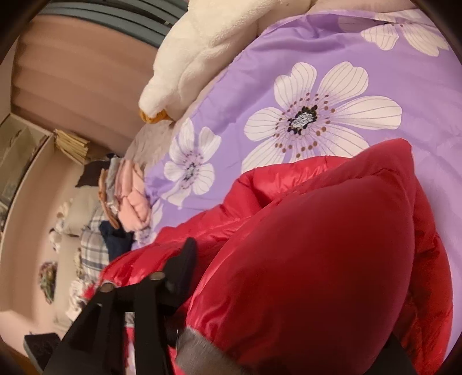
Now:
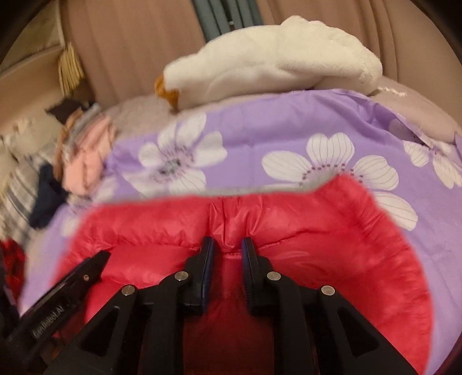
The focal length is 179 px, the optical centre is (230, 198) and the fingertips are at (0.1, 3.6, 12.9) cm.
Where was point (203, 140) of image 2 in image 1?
[199, 139]
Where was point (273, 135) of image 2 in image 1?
[244, 102]
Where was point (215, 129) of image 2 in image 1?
[201, 125]
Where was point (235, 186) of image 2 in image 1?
[233, 163]
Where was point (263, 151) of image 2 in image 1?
[244, 121]
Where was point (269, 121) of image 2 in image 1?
[233, 94]
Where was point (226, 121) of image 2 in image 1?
[204, 114]
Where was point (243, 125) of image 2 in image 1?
[218, 110]
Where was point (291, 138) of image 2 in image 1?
[260, 95]
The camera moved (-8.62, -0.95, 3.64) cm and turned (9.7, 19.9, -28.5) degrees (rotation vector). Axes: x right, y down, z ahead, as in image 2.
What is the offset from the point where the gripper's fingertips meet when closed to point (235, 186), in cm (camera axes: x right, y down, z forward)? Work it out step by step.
Same point in image 1: (233, 163)
Lens distortion: small
Corrected for the turn = (233, 163) rotated by (-9.7, -19.9, 28.5) degrees = (181, 182)
Disparity in x = 181 - 235 = -54 px
Pixels from centre = 181 - 230 = -49 px
Depth = (focal length * move right - pixels from centre * move ahead) / disparity = (179 * (-8.62) - (-49) * 3.64) / (-54) = (-1542.98 - (-178.36)) / (-54) = -1364.62 / (-54) = 25.3 cm
Right of the camera = (x - centre x) * depth / focal length = (235 - 230) * 25.3 / 179 = 0.7 cm
Down from the camera = (y - centre y) * depth / focal length = (186 - 198) * 25.3 / 179 = -1.7 cm
From the fingertips = (right, down, depth) - fingertips = (0.7, -1.7, 25.3) - (0.1, 3.6, 12.9) = (0.6, -5.3, 12.4) cm
Would the fingertips close on that exact spot? no
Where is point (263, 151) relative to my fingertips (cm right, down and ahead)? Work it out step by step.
Same point in image 1: (244, 121)
Lens distortion: small
Corrected for the turn = (244, 121) rotated by (-9.7, -19.9, 28.5) degrees = (211, 154)
Disparity in x = 211 - 263 = -52 px
Pixels from centre = 211 - 230 = -19 px
Depth = (focal length * move right - pixels from centre * move ahead) / disparity = (179 * (-8.62) - (-19) * 3.64) / (-52) = (-1542.98 - (-69.16)) / (-52) = -1473.82 / (-52) = 28.3 cm
Right of the camera ~ 5.5 cm
Down from the camera ~ -7.6 cm
From the fingertips = (right, down, depth) - fingertips = (5.5, -7.6, 28.3) - (0.1, 3.6, 12.9) = (5.4, -11.2, 15.4) cm
Would the fingertips close on that exact spot? no
